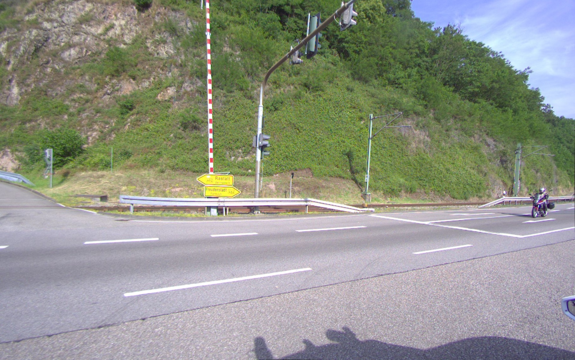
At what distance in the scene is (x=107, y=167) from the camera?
23556 mm

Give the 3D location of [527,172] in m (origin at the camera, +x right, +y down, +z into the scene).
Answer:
(40.91, -1.57, 50.65)

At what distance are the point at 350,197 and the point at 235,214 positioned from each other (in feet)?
53.0

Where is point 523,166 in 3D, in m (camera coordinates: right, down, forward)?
(40.87, -2.61, 51.46)

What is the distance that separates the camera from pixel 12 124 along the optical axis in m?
31.9

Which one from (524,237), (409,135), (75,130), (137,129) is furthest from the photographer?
(409,135)

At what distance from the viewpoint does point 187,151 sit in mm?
26263

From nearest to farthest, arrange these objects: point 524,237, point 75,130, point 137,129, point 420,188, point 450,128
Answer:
1. point 524,237
2. point 75,130
3. point 137,129
4. point 420,188
5. point 450,128

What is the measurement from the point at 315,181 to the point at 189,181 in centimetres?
1102

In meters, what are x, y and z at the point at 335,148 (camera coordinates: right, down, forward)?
(5.01, -3.54, 32.14)

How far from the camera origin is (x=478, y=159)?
140 ft

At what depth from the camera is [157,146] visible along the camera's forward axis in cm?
2617

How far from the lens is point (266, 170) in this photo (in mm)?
27680

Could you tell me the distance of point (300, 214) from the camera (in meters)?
13.5

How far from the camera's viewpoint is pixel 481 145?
45.5m

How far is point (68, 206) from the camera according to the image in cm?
1279

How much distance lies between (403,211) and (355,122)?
70.9ft

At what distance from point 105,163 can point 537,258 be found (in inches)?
1070

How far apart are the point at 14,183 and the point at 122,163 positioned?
7.60 meters

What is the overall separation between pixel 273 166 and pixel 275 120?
20.6 ft

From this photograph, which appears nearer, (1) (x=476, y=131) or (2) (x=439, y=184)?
(2) (x=439, y=184)

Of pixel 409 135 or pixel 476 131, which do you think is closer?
pixel 409 135

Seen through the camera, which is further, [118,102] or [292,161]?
[118,102]
